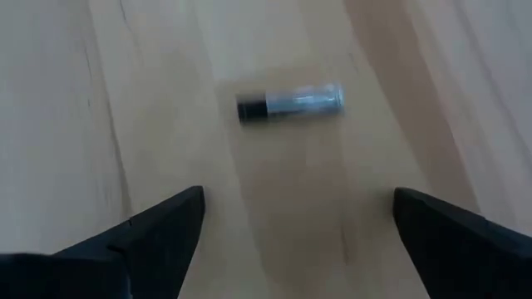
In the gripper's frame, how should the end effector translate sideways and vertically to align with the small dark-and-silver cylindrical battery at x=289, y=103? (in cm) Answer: left by 0.1; up by 3.4
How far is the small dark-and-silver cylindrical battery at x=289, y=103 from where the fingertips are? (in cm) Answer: 3.9
